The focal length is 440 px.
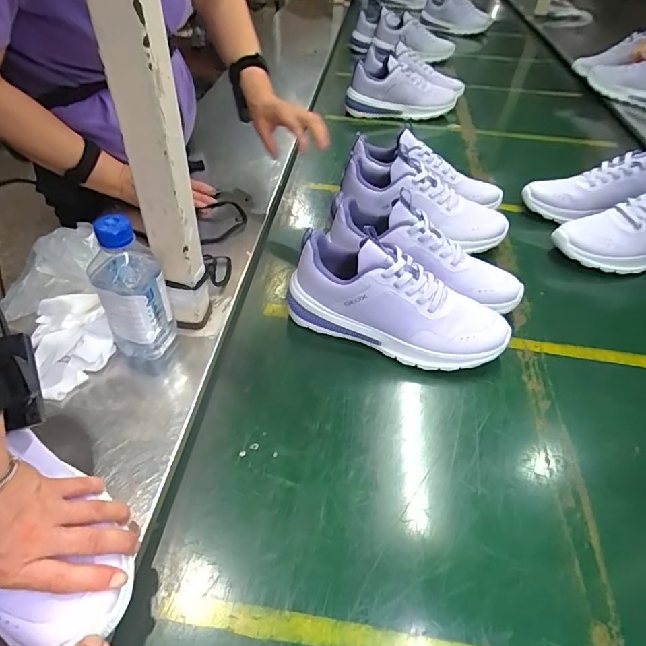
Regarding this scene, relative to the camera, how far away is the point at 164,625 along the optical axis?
0.340 meters

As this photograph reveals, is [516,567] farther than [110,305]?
No

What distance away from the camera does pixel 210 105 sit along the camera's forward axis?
116.4 cm

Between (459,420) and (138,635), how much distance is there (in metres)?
0.358

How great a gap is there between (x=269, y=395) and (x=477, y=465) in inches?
9.21

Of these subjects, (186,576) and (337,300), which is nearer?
(186,576)

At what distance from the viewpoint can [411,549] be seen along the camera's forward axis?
1.294ft

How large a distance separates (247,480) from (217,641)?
13.0 cm

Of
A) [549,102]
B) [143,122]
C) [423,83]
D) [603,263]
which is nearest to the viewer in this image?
[143,122]

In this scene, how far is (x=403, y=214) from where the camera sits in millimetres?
572

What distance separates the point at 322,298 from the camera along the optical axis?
0.535 m

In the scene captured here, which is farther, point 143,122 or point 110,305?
point 110,305

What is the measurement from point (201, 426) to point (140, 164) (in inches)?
10.24

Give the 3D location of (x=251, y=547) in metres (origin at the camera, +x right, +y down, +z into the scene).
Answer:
(-0.063, 0.197, 0.383)

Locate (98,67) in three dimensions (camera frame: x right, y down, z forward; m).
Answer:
(-0.297, -0.337, 0.579)

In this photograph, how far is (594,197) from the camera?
29.49 inches

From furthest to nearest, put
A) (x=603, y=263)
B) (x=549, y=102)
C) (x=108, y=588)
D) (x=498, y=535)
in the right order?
(x=549, y=102) → (x=603, y=263) → (x=498, y=535) → (x=108, y=588)

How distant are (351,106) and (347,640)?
1025mm

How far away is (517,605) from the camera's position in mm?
367

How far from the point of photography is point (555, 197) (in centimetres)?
76.0

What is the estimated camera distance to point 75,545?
29.4 cm

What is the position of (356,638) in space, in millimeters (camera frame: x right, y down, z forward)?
(25, 245, 343)

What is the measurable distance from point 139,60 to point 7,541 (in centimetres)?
34.2
